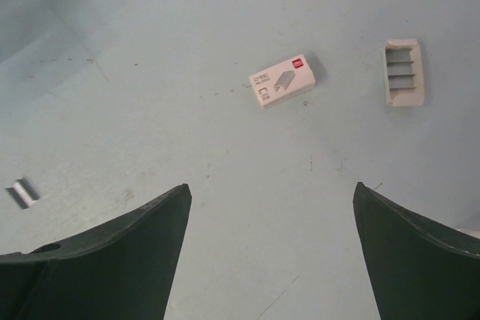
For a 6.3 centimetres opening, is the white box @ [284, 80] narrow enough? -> Yes.
